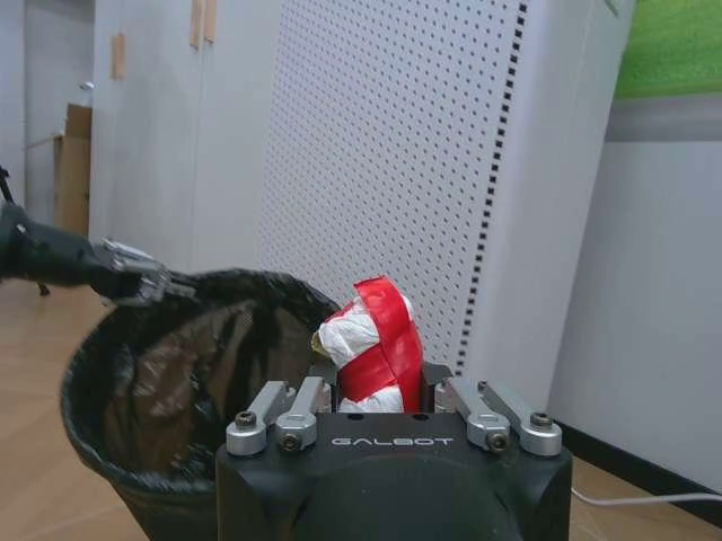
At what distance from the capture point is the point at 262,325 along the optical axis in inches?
18.31

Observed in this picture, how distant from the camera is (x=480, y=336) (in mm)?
626

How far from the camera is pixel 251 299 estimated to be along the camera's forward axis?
0.460 metres

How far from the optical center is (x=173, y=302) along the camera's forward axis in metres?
0.455

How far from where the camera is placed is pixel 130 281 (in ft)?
1.376

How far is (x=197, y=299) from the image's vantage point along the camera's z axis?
0.461 m

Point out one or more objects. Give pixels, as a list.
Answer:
- wrapper [372, 344]
